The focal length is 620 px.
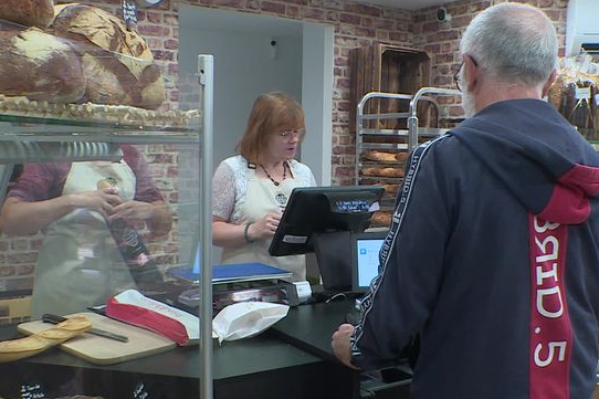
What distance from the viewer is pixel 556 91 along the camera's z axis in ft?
7.71

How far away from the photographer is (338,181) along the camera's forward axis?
4907 millimetres

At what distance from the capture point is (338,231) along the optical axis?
83.2 inches

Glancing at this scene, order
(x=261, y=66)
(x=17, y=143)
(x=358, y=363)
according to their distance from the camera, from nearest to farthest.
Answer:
(x=17, y=143), (x=358, y=363), (x=261, y=66)

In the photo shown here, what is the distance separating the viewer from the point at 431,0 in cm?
473

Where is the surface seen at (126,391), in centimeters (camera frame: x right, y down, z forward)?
(-30, 34, 107)

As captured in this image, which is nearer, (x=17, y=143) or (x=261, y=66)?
(x=17, y=143)

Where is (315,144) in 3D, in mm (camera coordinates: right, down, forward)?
(126, -434, 4843)

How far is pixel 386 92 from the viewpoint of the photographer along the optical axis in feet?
16.2

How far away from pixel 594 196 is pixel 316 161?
3646 mm

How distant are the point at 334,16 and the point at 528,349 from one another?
390cm

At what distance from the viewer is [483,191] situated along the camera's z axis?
119 cm

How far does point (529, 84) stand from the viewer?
1.26 meters

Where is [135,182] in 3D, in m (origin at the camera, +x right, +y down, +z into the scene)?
(-0.29, -0.03, 1.11)

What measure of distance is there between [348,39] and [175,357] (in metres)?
4.03

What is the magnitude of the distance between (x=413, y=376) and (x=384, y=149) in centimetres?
343

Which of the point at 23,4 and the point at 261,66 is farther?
the point at 261,66

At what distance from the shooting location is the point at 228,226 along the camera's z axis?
2.56 m

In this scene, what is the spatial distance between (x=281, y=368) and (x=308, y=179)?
1510 mm

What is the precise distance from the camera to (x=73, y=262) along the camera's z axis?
3.71 feet

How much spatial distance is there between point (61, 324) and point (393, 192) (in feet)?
11.7

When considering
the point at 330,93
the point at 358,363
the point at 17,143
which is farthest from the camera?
the point at 330,93

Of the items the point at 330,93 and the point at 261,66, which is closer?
the point at 330,93
